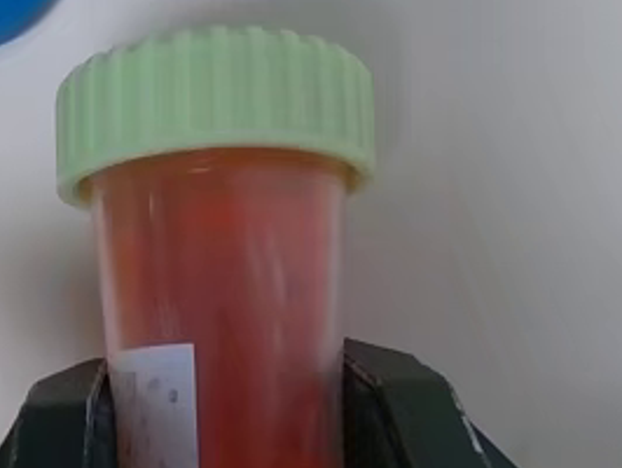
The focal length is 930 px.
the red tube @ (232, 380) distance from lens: 8.3 centimetres
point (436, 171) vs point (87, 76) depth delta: 3.3 centimetres
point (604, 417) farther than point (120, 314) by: 3.1 centimetres
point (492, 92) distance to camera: 12.6 centimetres
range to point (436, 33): 12.7 centimetres
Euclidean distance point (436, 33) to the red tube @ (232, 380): 6.2 centimetres
